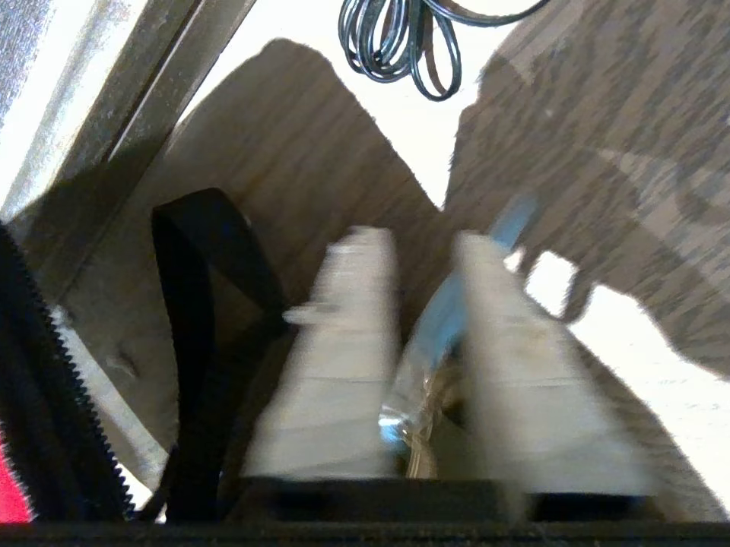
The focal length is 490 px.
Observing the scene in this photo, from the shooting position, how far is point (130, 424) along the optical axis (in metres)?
0.333

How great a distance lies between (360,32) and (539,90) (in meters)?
0.073

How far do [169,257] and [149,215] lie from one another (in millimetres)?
26

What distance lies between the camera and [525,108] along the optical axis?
0.187m

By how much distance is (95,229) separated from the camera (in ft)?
0.880

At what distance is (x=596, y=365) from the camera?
212 mm

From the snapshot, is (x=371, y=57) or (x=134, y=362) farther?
(x=134, y=362)

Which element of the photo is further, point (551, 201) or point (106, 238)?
point (106, 238)

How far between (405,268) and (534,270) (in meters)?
0.056

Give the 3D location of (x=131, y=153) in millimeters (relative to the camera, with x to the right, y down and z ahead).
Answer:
(-112, -58, 239)

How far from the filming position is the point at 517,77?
0.602 feet

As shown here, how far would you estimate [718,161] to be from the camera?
0.570 ft

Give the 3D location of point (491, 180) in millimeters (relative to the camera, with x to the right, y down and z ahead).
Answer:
(52, -38, 200)

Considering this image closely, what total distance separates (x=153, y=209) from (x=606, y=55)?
20.7cm

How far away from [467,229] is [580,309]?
5.9 cm

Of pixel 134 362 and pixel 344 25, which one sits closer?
pixel 344 25

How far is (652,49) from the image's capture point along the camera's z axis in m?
0.167

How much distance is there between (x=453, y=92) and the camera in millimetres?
192

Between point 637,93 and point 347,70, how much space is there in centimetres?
11.1

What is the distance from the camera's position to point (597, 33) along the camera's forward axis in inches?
6.74

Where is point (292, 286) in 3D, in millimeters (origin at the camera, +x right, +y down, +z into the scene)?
(-36, 6, 246)
